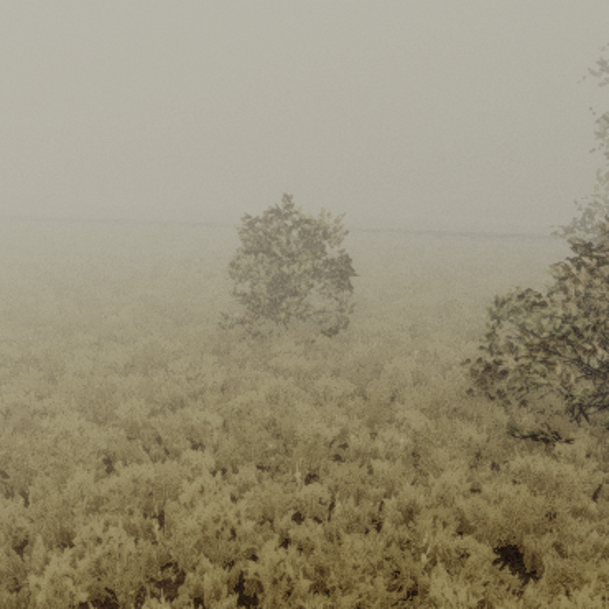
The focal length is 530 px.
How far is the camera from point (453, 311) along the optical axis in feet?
48.2

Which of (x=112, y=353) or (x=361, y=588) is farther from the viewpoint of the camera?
(x=112, y=353)

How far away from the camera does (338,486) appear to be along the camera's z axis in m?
6.39

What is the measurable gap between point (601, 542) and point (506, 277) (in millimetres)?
18389

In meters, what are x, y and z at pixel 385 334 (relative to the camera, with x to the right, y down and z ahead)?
(1.99, 0.83, 13.14)

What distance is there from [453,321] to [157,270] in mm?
11054

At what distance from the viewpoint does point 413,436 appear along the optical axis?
797 cm

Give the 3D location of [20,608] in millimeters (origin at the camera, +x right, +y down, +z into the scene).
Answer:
(-2576, 2748, 4281)

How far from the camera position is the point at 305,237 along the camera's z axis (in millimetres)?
12235

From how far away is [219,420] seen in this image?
7284 mm

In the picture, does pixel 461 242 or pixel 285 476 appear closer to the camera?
pixel 285 476

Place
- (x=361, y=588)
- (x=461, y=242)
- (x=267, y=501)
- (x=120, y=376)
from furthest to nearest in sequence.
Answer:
(x=461, y=242) > (x=120, y=376) > (x=267, y=501) > (x=361, y=588)

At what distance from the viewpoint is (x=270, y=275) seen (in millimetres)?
12250

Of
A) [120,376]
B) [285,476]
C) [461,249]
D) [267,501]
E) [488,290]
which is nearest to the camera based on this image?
[267,501]

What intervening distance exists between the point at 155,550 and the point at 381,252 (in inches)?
937

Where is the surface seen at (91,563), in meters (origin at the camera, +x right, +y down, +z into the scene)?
(-1.98, 2.40, 4.48)

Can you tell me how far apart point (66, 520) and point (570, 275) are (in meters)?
7.11

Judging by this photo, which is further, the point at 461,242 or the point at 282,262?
the point at 461,242

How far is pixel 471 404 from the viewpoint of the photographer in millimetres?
8887

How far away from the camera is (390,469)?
254 inches
